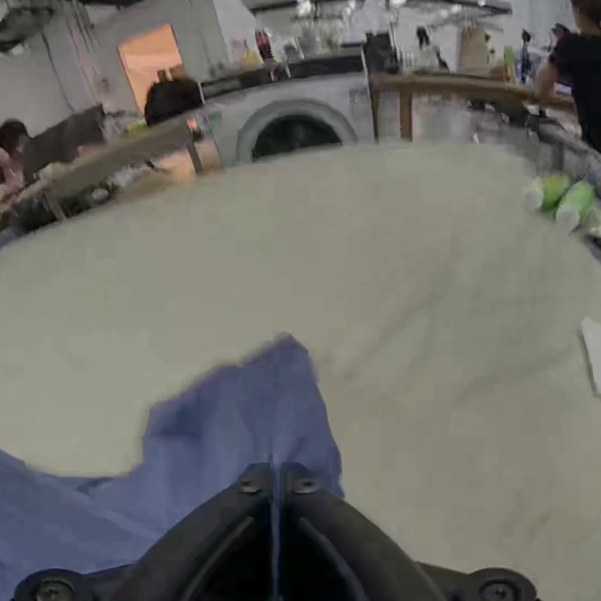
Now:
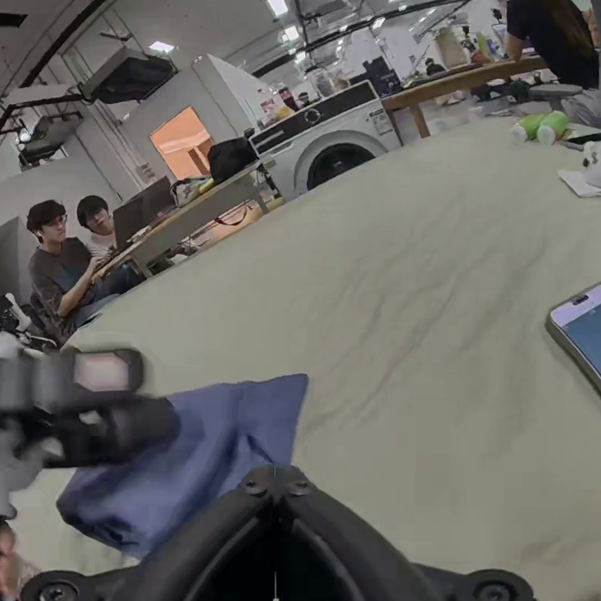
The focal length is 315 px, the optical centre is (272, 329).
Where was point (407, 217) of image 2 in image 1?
[337, 299]
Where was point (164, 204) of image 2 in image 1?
[87, 139]
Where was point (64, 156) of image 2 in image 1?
[23, 51]
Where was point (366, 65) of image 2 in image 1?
[369, 36]
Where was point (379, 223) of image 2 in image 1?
[295, 290]
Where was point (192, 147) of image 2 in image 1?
[161, 68]
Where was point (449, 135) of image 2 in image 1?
[437, 149]
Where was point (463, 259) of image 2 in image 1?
[384, 478]
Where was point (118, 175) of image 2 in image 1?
[74, 83]
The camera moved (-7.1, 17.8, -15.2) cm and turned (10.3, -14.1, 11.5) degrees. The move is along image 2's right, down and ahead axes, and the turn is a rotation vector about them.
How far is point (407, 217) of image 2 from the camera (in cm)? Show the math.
In image 1: (337, 299)
Lens distortion: too large to triangulate
Depth ~ 43.9 cm
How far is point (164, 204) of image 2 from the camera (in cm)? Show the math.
In image 1: (87, 139)
Lens distortion: too large to triangulate
Depth ~ 159.7 cm
